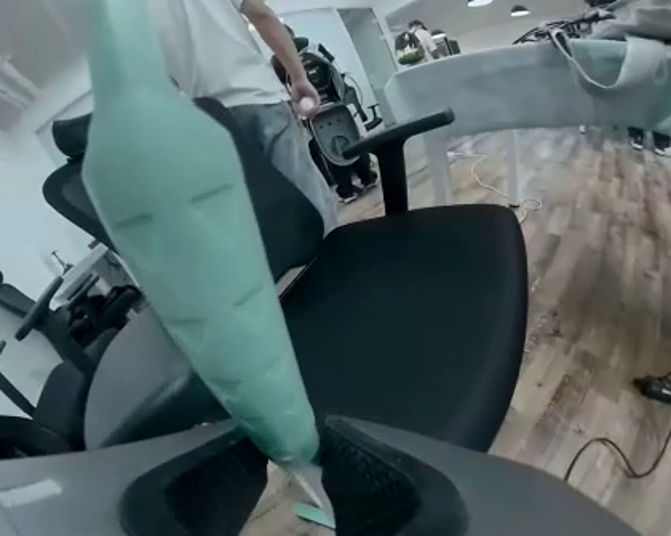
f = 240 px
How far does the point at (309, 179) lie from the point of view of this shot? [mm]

838 mm

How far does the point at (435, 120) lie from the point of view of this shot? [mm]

399 mm

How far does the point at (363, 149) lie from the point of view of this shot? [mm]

503 mm

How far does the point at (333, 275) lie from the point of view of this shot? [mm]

492 mm

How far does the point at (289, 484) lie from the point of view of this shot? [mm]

525 mm

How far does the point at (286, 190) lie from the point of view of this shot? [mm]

624 mm

